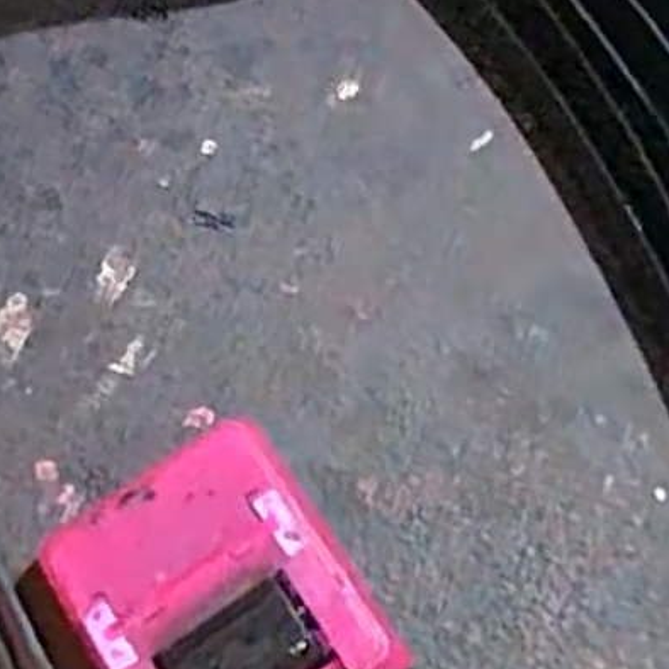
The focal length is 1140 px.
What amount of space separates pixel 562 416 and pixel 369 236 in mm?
115

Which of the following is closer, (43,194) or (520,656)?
(520,656)

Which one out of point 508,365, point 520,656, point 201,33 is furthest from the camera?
point 201,33

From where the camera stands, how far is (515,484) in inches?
18.33

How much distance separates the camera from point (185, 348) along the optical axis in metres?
0.489

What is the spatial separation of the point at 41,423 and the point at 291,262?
0.418 feet

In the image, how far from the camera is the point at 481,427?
47.5 centimetres

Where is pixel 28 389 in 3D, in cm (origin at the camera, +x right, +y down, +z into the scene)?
(-13.0, 2.3, 48.3)

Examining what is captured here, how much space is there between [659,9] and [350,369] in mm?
213

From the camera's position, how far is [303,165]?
52.0cm

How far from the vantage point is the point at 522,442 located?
18.62 inches

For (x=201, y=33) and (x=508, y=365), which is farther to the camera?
(x=201, y=33)

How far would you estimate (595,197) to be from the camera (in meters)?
0.504

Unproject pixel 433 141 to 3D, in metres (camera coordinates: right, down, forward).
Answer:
(0.046, -0.089, 0.524)

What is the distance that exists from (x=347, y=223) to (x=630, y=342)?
0.132 metres

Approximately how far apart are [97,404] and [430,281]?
0.500ft

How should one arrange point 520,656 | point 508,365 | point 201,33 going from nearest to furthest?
point 520,656 → point 508,365 → point 201,33

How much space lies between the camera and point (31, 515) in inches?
18.30

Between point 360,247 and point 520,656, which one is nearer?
point 520,656

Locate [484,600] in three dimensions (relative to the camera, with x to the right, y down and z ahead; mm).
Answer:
(57, 101, 448)

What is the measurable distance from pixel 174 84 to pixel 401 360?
0.565ft

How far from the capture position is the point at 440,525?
460mm

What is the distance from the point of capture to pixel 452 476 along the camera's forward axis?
1.532 feet
